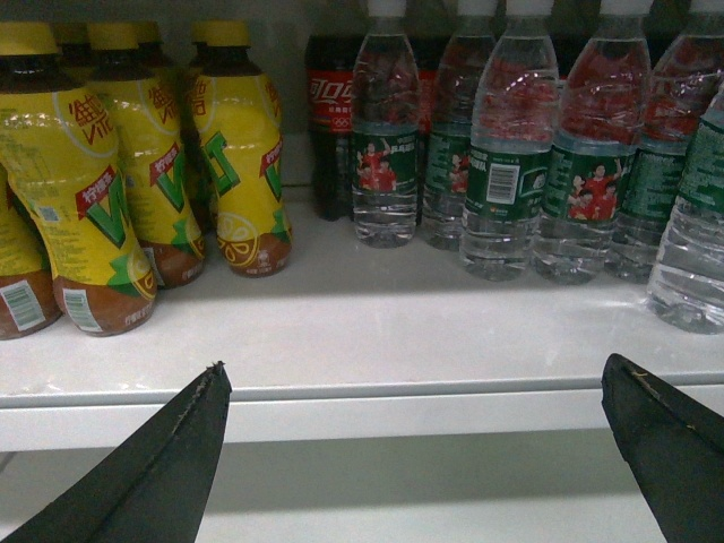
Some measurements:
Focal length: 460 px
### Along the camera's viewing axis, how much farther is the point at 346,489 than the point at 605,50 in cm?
Roughly 18.9cm farther from the camera.

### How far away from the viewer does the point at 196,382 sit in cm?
I'd estimate 9.0cm.

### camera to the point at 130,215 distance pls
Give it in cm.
The camera is 35.0cm from the point at 130,215.

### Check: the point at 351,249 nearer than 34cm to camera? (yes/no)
no

